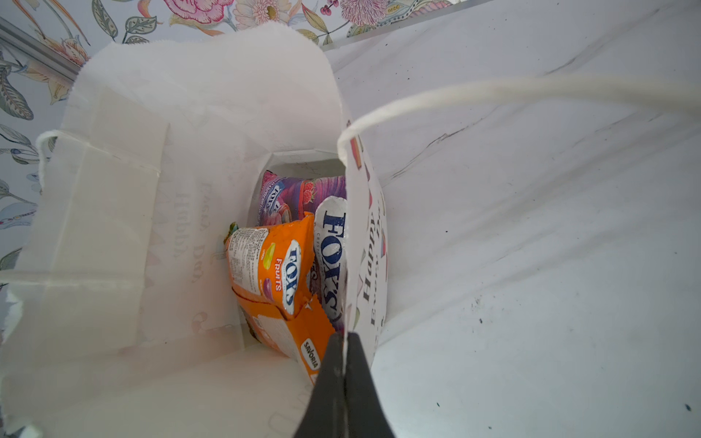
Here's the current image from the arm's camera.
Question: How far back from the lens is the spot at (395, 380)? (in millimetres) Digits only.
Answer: 288

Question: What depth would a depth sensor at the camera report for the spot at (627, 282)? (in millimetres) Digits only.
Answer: 242

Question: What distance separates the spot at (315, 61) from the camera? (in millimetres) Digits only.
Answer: 127

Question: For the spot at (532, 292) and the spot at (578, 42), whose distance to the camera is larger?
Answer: spot at (578, 42)

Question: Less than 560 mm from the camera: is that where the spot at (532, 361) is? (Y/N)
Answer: Y

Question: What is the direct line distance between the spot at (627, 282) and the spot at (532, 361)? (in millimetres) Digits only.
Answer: 118

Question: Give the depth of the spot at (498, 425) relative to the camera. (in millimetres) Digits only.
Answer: 245

